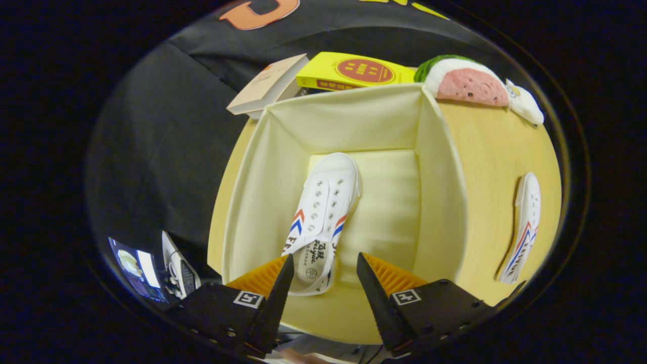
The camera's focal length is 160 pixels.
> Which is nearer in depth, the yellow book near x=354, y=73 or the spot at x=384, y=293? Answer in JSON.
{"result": "spot at x=384, y=293"}
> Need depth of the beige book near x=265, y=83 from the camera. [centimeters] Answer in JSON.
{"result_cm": 29.1}
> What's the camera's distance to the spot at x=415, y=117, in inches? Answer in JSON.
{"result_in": 6.7}
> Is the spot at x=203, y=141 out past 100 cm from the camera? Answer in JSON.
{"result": false}
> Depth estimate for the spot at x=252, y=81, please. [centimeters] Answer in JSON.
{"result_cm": 33.6}
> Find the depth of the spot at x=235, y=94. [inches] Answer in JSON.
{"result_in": 22.5}
